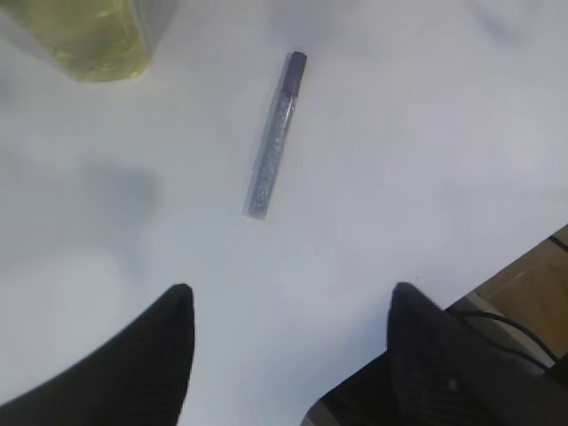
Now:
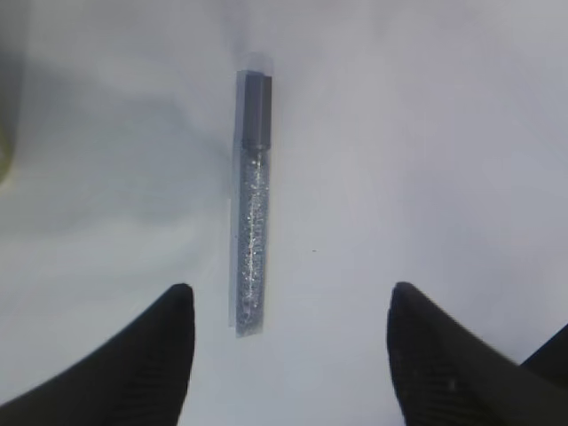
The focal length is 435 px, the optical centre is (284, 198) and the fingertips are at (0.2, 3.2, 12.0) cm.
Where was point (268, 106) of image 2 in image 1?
[302, 71]
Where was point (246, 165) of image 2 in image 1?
[282, 101]
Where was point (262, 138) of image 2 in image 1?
[295, 88]
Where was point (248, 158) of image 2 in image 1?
[284, 97]
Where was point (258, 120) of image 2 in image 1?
[295, 77]
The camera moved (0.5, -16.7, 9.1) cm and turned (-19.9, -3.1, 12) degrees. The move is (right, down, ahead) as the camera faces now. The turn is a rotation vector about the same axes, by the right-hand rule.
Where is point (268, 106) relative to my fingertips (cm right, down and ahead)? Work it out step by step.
Match in image 1: (302, 71)
Lens distortion: small
Without the rotation = (302, 71) rotated by (19.9, 3.1, -12) degrees = (281, -123)
Parallax in y = -123 - 106 = -229 px
Pixels from centre = -123 - 198 = -321 px
Depth = (focal length * move down - pixels from centre * move ahead) / parallax = (435 * (-16.7) - (-321) * 9.1) / (-229) = (-7264.5 - (-2921.1)) / (-229) = -4343.4 / (-229) = 19.0 cm
Right of the camera = (x - centre x) * depth / focal length = (268 - 284) * 19.0 / 435 = -0.7 cm
Down from the camera = (y - centre y) * depth / focal length = (106 - 198) * 19.0 / 435 = -4.0 cm
Offset = (right, down, depth) - fingertips = (-0.7, -4.0, 19.0) - (0.2, 3.2, 12.0) = (-0.9, -7.2, 7.0) cm
Between the fingers? no
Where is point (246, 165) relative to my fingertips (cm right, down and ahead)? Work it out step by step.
Match in image 1: (282, 101)
Lens distortion: small
Without the rotation = (282, 101) rotated by (19.9, 3.1, -12) degrees = (266, -77)
Parallax in y = -77 - 165 = -242 px
Pixels from centre = -77 - 198 = -275 px
Depth = (focal length * move down - pixels from centre * move ahead) / parallax = (435 * (-16.7) - (-275) * 9.1) / (-242) = (-7264.5 - (-2502.5)) / (-242) = -4762 / (-242) = 19.7 cm
Right of the camera = (x - centre x) * depth / focal length = (246 - 284) * 19.7 / 435 = -1.7 cm
Down from the camera = (y - centre y) * depth / focal length = (165 - 198) * 19.7 / 435 = -1.5 cm
Offset = (right, down, depth) - fingertips = (-1.7, -1.5, 19.7) - (0.2, 3.2, 12.0) = (-1.9, -4.7, 7.7) cm
Between the fingers? no
